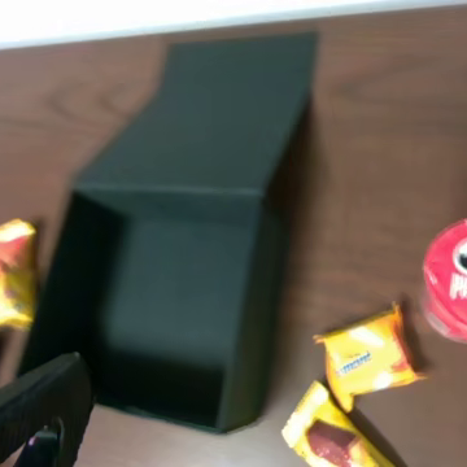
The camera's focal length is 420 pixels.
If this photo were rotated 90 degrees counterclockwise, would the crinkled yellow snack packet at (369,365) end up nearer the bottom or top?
Top.
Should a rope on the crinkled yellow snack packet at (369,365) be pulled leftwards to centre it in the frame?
Yes.
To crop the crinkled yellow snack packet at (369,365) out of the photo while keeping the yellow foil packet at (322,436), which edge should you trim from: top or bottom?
Top.
